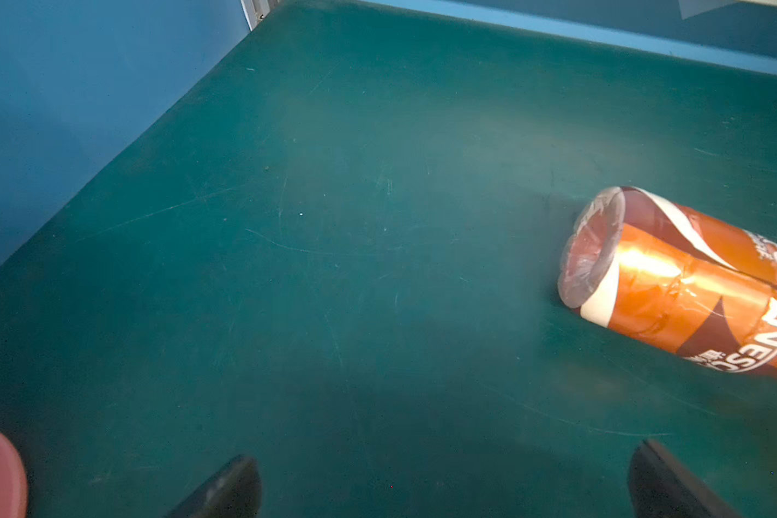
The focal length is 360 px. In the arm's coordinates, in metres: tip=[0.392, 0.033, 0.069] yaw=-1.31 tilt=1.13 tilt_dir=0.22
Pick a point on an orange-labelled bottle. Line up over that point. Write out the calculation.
Orange-labelled bottle: at (669, 275)
Spot straight below the gripper: (421, 495)
Offset right in the picture ≈ 0.091 m
Offset up in the picture ≈ 0.059 m
Picture right, in the arm's axes = (cos(yaw), sin(yaw)) = (cos(-1.31), sin(-1.31)) = (0.258, -0.966)
Picture up, in the arm's axes = (-sin(yaw), cos(yaw)) = (0.966, 0.258)
Move = offset right × picture right + offset up × picture up = 0.091 × (0.258, -0.966) + 0.059 × (0.966, 0.258) = (0.080, -0.073) m
Target = tip + move = (0.392, 0.033) + (0.080, -0.073) = (0.472, -0.040) m
Distance to move = √(0.080² + (-0.073)²) = 0.108 m
Already lined up (within 0.02 m)? 0.108 ≥ 0.02, so no
